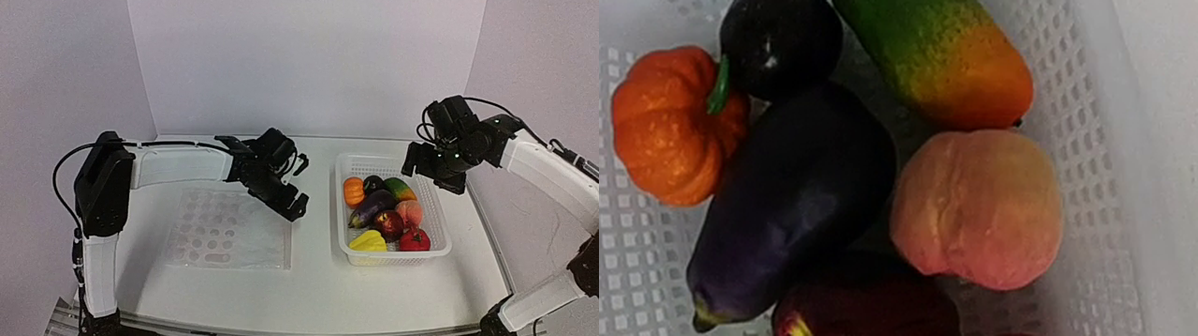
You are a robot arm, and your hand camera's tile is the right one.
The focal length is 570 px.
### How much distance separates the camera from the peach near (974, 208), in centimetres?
21.9 centimetres.

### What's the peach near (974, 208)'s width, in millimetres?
73 millimetres.

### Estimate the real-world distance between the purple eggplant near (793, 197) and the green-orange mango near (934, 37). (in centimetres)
9.6 centimetres.

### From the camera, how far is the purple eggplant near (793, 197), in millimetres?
248 millimetres.

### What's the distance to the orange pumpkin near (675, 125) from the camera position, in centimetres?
26.1 centimetres.

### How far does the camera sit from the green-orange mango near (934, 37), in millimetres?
254 millimetres.

